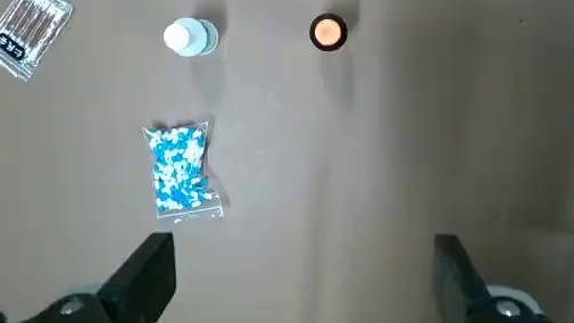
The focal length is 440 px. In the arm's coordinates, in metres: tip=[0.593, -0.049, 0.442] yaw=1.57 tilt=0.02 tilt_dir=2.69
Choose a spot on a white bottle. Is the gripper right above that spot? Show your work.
White bottle: at (190, 35)
Spot straight below the gripper: (326, 100)
Error right in the image ≈ -0.155 m
Error up in the image ≈ 0.085 m
Image right, in the arm's axes = (cos(yaw), sin(yaw)) = (cos(1.57), sin(1.57)) = (0.001, 1.000)
Image up, in the arm's axes = (-sin(yaw), cos(yaw)) = (-1.000, 0.001)
Move = error right × image right + error up × image up = -0.155 × (0.001, 1.000) + 0.085 × (-1.000, 0.001) = (-0.085, -0.155) m
New position = tip + move = (0.593, -0.049) + (-0.085, -0.155) = (0.508, -0.204) m
Length of the move = √((-0.085)² + (-0.155)²) = 0.177 m
Lined up (within 0.02 m)? 0.177 ≥ 0.02, so no
